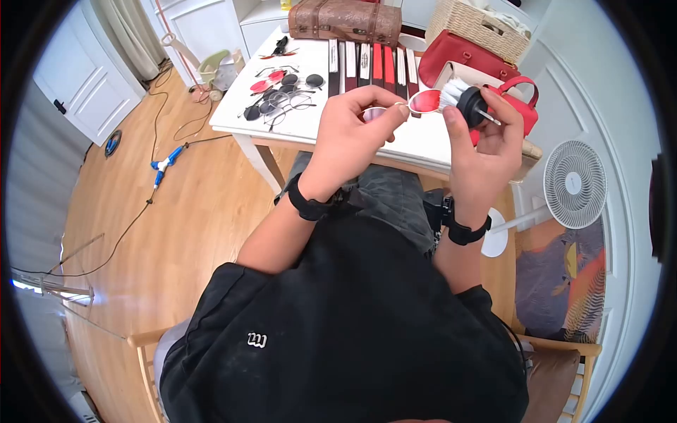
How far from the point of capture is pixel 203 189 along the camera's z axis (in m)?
1.114

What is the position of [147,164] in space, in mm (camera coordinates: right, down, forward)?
(-1325, -311, 1064)

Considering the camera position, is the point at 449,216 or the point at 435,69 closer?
the point at 449,216

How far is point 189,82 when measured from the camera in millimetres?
1263

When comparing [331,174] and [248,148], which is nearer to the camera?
[331,174]

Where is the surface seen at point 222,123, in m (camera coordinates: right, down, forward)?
(-0.294, -0.221, 0.471)

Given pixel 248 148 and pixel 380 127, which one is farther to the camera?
pixel 248 148

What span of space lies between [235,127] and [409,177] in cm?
48.6

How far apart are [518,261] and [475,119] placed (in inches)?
59.64

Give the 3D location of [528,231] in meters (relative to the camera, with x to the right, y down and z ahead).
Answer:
(1.331, 0.157, 1.054)

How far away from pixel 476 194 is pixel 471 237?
0.251 feet

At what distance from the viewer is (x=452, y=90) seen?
180 mm

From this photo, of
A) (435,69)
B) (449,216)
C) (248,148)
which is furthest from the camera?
(248,148)

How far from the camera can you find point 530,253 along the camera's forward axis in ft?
3.229

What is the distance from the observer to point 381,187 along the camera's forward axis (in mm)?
555

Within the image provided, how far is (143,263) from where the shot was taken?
925 millimetres

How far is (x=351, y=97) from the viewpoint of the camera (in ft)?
0.698

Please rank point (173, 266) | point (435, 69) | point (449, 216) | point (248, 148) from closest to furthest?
point (449, 216) → point (435, 69) → point (248, 148) → point (173, 266)

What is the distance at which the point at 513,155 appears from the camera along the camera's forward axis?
15.3 centimetres

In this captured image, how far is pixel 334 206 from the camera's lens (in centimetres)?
29.0

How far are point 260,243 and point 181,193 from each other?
3.730 ft

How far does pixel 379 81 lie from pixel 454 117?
1.372 feet

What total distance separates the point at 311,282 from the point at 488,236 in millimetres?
1265
